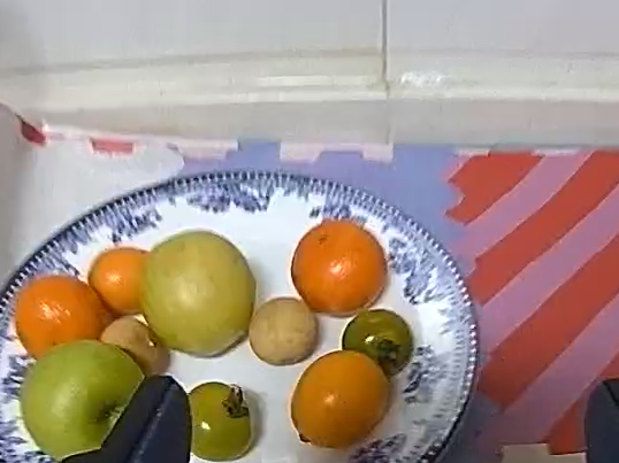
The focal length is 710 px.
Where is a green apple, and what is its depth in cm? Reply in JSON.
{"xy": [75, 398], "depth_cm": 22.3}
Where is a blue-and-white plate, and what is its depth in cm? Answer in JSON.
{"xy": [449, 403], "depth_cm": 26.0}
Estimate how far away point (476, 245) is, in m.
0.35
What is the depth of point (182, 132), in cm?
39.1
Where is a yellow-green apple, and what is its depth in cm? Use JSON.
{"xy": [196, 292], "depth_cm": 27.2}
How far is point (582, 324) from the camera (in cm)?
30.7
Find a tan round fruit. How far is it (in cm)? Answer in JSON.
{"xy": [283, 329], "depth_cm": 27.6}
